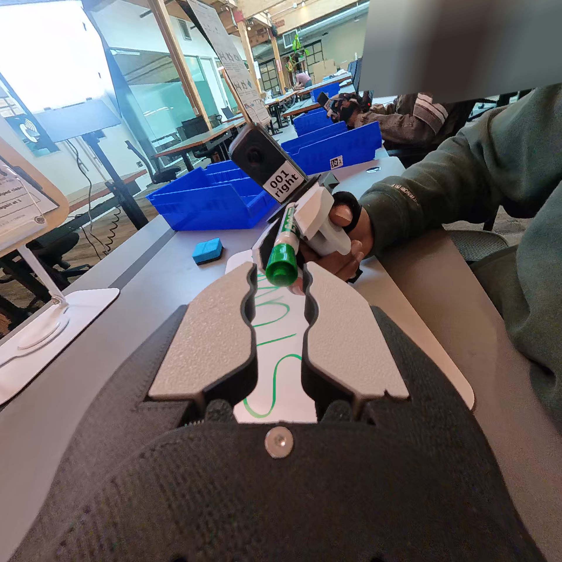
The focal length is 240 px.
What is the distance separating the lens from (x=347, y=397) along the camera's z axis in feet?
0.21

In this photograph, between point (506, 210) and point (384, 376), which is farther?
point (506, 210)

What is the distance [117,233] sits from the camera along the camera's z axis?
11.063 feet

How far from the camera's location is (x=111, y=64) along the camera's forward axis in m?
4.36

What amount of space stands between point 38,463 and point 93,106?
83.5cm

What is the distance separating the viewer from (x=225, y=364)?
0.07 m

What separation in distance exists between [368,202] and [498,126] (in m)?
0.17

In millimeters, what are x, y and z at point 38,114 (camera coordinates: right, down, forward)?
(-612, -419, 594)

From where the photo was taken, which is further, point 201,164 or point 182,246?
point 201,164

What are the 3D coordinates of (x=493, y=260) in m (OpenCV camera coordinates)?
(0.253, -0.025, 0.281)

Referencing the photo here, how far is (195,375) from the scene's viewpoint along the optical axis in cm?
6.7

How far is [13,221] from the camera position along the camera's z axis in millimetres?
343

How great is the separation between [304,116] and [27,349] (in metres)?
1.51

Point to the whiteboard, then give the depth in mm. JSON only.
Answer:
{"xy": [279, 392], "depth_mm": 216}

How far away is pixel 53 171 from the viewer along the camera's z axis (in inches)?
157.46

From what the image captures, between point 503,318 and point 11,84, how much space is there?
35.96 inches

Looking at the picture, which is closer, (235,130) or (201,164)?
(235,130)

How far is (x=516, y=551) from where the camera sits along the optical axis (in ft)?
0.13
